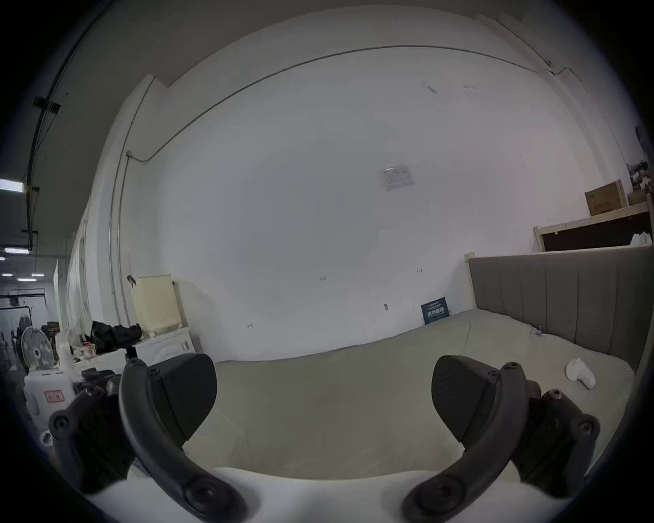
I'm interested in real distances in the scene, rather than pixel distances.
The direct distance between the point at x=282, y=108 and the point at x=190, y=241 works out to 1.46 m.
Weighing the point at x=392, y=113 against the point at x=216, y=336 for camera distance, the nearer is the point at x=392, y=113.
The point at x=190, y=241 has a depth from the camera of 1.48 m.
The point at x=282, y=108 appears at a camera distance of 1.36 m.
